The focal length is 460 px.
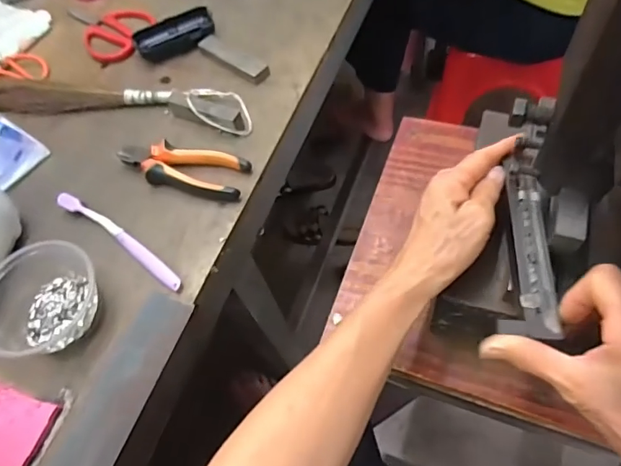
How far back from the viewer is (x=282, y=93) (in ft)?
1.85

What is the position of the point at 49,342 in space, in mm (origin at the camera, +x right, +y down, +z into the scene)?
(-236, 99, 419)

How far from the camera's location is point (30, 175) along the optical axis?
0.55 meters

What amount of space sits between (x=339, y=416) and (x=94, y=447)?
8.83 inches

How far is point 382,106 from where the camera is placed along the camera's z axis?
1150mm

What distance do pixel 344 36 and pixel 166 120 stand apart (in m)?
0.27

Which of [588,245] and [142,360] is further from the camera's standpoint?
[142,360]

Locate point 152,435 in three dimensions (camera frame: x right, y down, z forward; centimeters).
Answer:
(-14.5, 18.6, 42.6)

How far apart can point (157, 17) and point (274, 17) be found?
0.17 meters

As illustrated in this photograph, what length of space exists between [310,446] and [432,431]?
79.4 cm

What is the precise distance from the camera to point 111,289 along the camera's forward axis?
45.7 centimetres

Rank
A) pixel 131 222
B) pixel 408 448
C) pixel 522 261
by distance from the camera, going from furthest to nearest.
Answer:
pixel 408 448
pixel 131 222
pixel 522 261

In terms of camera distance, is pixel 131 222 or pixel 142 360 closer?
pixel 142 360

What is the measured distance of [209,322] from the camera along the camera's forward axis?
1.565 feet

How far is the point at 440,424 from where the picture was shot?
97.4cm

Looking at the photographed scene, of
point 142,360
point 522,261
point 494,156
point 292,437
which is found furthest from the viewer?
point 142,360

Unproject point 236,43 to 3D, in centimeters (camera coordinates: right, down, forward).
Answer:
(-9.8, -25.0, 61.3)

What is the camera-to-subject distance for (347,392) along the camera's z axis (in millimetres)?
299

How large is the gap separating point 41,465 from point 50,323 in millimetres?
121

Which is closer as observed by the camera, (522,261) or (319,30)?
(522,261)

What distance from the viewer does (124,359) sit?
41.2 centimetres

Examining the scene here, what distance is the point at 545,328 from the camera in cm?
29.9

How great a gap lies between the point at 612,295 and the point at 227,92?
0.46m
